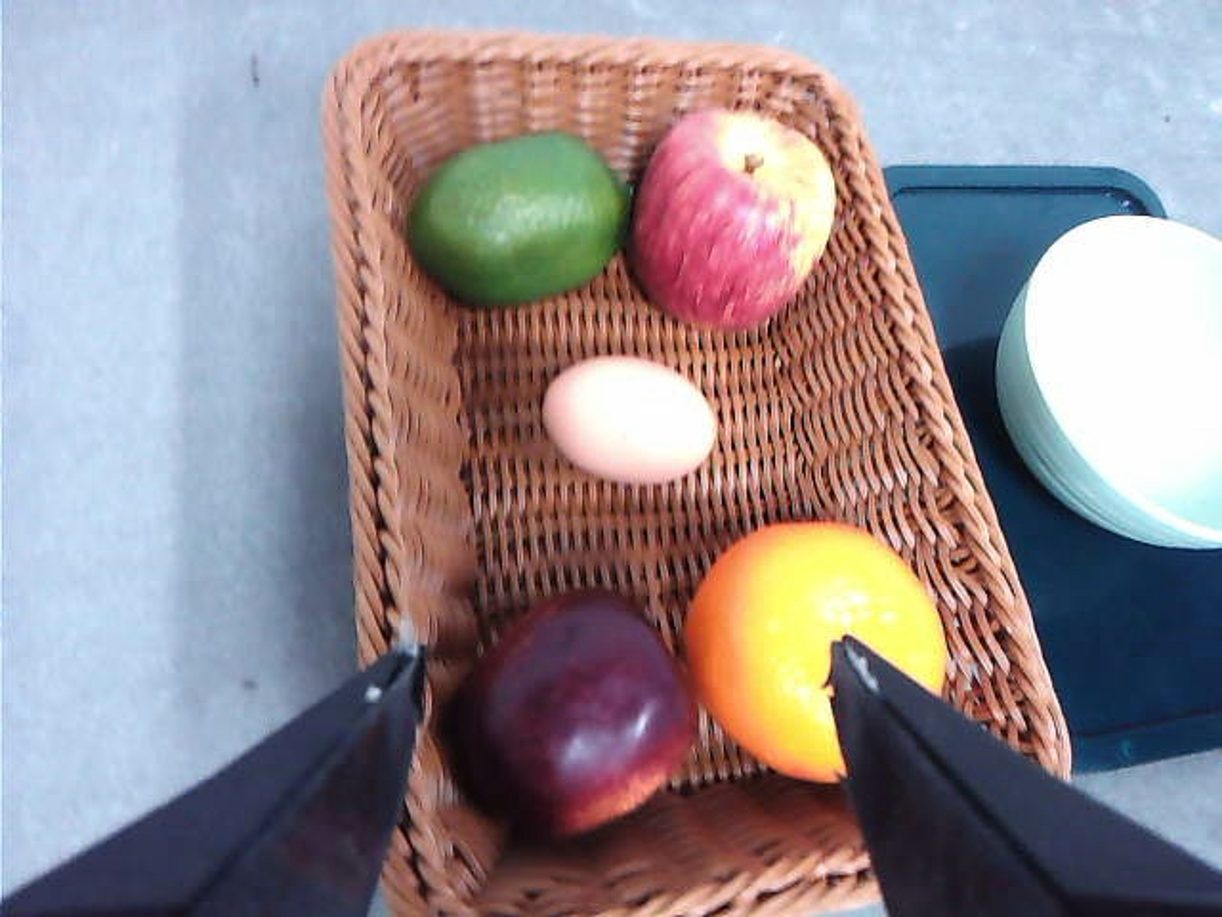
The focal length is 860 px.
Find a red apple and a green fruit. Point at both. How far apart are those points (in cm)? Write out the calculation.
Red apple: pixel (736, 195), depth ~ 28.8 cm
Green fruit: pixel (520, 218), depth ~ 29.0 cm
Offset across the image ~ 7.2 cm
Depth offset = 29.0 - 28.8 = 0.2 cm
Total distance = sqrt(offset across the image**2 + depth offset**2) = sqrt(7.2**2 + 0.2**2) = 7.2 cm
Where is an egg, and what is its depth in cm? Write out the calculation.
Pixel: (625, 419)
Opposite edges: (545, 403), (715, 437)
Apparent span = sqrt((715 - 545)**2 + (437 - 403)**2) = 173 px
Actual span ~ 5.9 cm
Distance = focal length * actual span / apparent span = 860 * 5.9 / 173 = 29.3 cm
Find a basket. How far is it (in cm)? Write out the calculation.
Pixel: (478, 524)
Opposite edges: (351, 489), (971, 449)
Apparent span = sqrt((971 - 351)**2 + (489 - 449)**2) = 621 px
Actual span ~ 19.8 cm
Distance = focal length * actual span / apparent span = 860 * 19.8 / 621 = 27.4 cm
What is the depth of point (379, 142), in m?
0.301
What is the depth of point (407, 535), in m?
0.245
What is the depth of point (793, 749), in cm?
24.9
